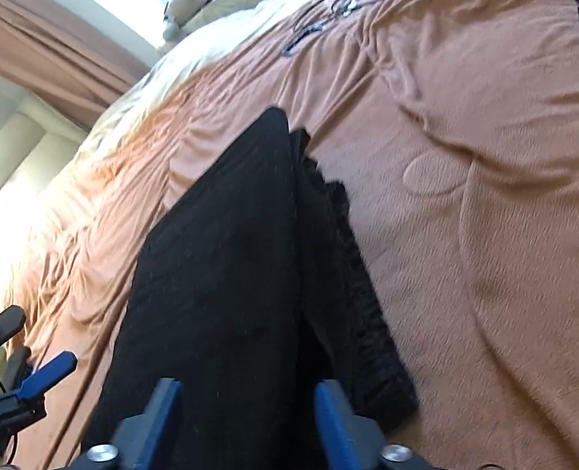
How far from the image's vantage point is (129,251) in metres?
0.478

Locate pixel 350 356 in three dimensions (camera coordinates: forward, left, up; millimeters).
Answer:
(146, -26, -50)

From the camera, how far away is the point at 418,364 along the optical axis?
0.156 meters

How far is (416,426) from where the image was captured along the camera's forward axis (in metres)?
0.137

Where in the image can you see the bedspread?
[533,200]

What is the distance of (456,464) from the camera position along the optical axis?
115 millimetres

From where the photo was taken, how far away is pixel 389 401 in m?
0.141

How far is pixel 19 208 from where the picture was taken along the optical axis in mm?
1113

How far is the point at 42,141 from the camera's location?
52.49 inches

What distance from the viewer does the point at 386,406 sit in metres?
0.141

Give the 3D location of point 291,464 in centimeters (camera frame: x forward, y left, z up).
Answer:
(13.2, -0.3, -9.6)
